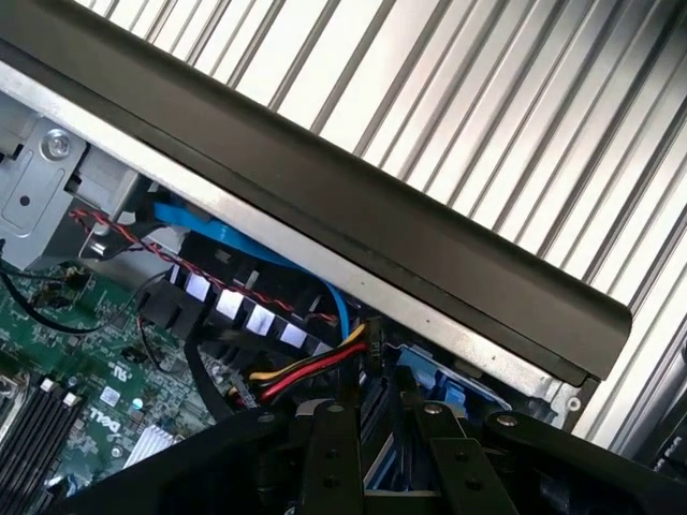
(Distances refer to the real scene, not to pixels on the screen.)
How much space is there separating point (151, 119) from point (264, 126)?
46 millimetres

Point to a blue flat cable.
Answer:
(215, 230)

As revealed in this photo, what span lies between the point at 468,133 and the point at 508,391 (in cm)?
22.9

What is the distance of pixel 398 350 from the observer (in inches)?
7.00

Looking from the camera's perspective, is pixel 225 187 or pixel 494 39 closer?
pixel 225 187

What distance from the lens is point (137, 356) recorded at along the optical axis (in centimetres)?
31.5

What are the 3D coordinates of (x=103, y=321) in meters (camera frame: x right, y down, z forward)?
(-0.187, 0.046, 0.327)

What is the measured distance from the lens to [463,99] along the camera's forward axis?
0.34 meters

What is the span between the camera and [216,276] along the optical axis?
236 mm

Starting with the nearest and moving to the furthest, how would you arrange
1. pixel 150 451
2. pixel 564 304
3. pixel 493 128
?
1. pixel 564 304
2. pixel 150 451
3. pixel 493 128

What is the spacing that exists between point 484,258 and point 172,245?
0.17 metres

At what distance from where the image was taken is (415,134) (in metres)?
0.34

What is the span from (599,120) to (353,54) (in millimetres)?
203

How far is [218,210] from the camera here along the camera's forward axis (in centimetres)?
16.7

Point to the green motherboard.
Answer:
[86,365]

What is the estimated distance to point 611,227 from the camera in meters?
0.33

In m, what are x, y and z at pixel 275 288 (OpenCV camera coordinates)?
(-0.037, 0.014, 0.232)

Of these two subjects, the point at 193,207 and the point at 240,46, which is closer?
the point at 193,207

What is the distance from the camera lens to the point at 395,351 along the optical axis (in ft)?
0.58
